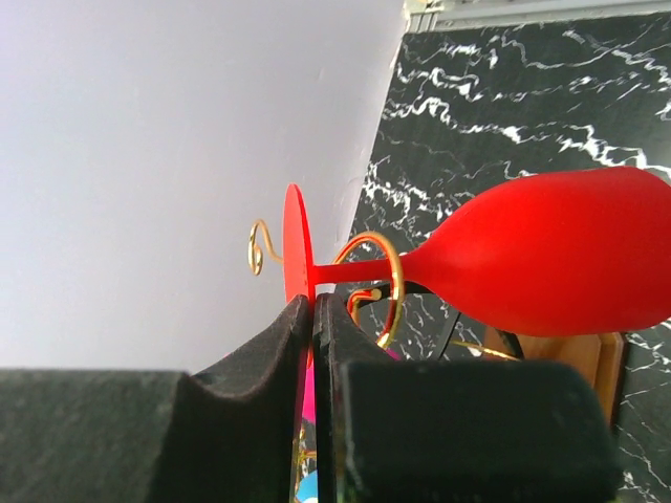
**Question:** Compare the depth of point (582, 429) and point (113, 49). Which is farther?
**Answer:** Point (113, 49) is further.

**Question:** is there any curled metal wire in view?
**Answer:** yes, there is

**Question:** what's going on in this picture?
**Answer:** a dark gripper is up against the flat round end of a red wine-glass-shaped object hanging on its side by a curled gold wire, with a veined dark surface and a pale plain area behind it.

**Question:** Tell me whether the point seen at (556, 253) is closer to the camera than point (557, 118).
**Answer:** Yes

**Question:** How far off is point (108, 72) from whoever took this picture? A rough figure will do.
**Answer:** Somewhere near 56 cm.

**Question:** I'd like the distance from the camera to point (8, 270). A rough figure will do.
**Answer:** Looks like 62 cm.

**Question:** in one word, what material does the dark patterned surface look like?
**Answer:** marble

